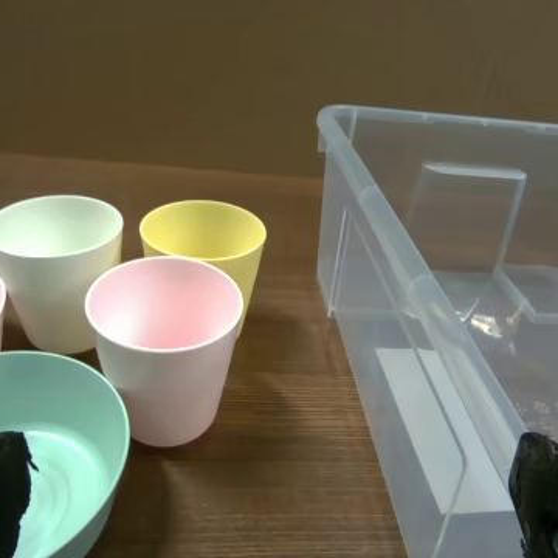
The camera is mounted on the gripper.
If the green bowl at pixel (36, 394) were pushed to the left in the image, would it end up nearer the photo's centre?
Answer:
no
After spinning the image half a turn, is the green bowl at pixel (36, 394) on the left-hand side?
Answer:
no
